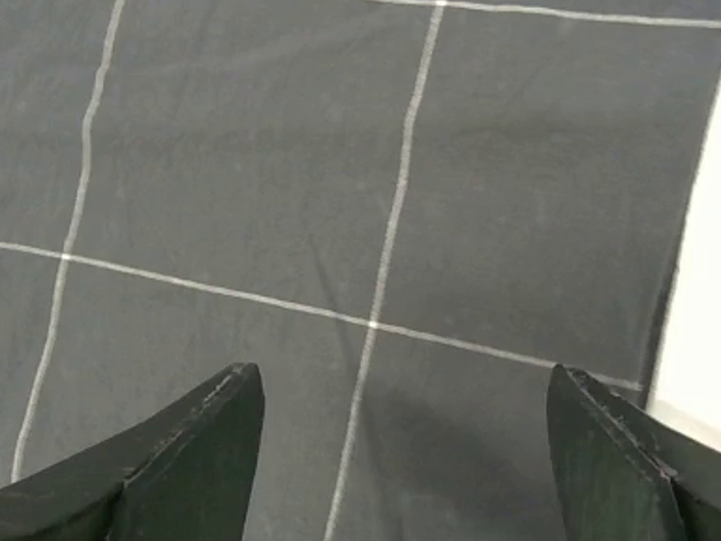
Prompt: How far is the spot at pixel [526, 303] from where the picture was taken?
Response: ~189 millimetres

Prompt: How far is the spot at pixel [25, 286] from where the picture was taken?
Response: ~230 millimetres

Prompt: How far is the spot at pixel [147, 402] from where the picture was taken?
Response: ~217 millimetres

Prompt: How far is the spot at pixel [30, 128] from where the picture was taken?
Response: ~233 millimetres

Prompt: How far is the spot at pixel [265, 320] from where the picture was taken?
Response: ~210 millimetres

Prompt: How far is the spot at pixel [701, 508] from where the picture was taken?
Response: ~73 millimetres

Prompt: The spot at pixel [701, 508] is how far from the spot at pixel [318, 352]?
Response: ~140 millimetres

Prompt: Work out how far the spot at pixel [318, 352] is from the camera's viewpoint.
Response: ~206 millimetres

